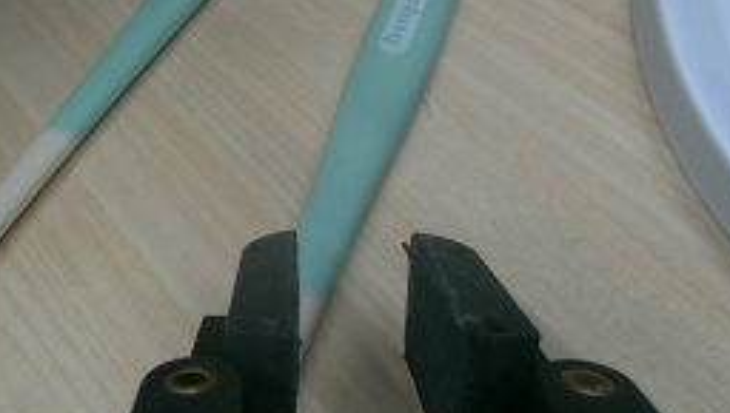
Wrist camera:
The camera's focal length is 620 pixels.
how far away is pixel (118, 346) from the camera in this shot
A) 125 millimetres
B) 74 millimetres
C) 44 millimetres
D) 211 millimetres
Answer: A) 125 millimetres
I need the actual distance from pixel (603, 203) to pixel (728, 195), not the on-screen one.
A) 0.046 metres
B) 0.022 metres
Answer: B) 0.022 metres
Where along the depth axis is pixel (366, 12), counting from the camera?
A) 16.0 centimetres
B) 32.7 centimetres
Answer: A) 16.0 centimetres
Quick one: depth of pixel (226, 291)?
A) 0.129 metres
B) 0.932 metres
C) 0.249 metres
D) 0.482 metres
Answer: A) 0.129 metres
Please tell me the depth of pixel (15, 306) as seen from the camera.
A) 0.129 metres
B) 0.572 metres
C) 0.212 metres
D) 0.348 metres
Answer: A) 0.129 metres
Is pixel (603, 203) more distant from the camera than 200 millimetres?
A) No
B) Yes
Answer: A) No
